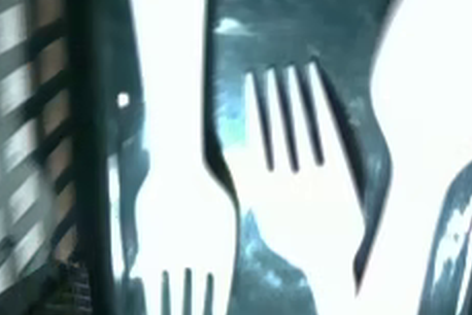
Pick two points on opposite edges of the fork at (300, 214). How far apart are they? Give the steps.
True size ≈ 2.7 cm
Edge pixels: (258, 227), (357, 197)
Apparent size = √((357 − 258)² + (227 − 197)²) = 103 px
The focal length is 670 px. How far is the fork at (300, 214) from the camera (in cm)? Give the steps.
Depth = focal length × true size / apparent size = 670 × 2.7 / 103 = 17.6 cm
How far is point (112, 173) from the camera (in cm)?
16.8
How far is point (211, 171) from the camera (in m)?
0.167
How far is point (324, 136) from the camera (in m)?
0.164
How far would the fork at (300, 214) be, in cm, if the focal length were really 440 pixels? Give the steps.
Depth = focal length × true size / apparent size = 440 × 2.7 / 103 = 11.5 cm
